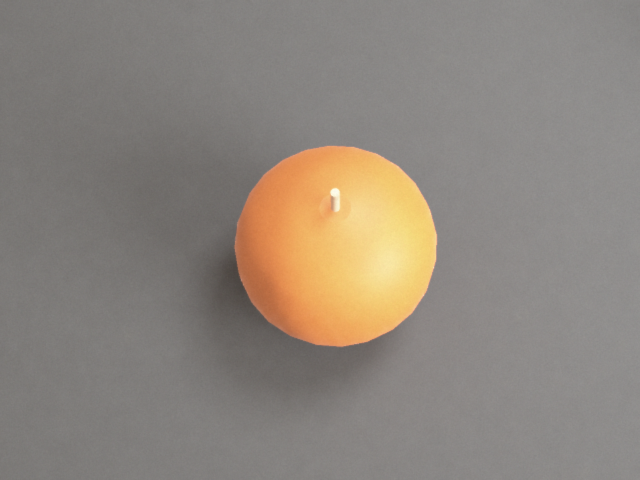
From where this photo was taken, how far away is point x=20, y=314?
Options: 460 mm | 306 mm | 204 mm | 136 mm
Answer: 306 mm
From where this photo was taken, how far away is point x=176, y=345?
Options: 180 mm | 108 mm | 301 mm | 65 mm
Answer: 301 mm
From where this photo was taken, how far away is point x=327, y=314?
Options: 2033 mm | 514 mm | 1022 mm | 258 mm
Answer: 258 mm
From where this photo was taken, how far away is point x=435, y=271?
Options: 165 mm | 310 mm
Answer: 310 mm
From where this photo was taken, how far away is point x=194, y=413?
Options: 175 mm | 292 mm | 104 mm
Answer: 292 mm
